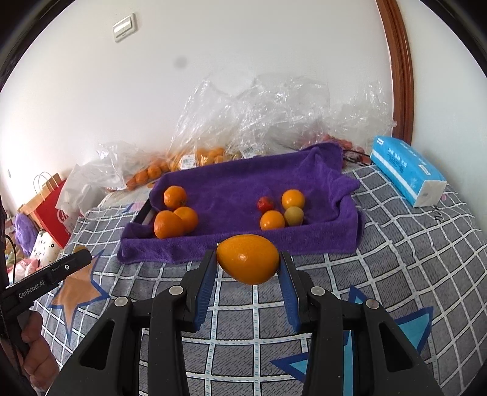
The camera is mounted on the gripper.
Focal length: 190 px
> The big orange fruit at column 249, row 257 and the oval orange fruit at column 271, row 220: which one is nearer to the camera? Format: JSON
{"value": "big orange fruit"}
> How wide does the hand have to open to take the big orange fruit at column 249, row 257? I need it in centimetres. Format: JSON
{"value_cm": 3.6}
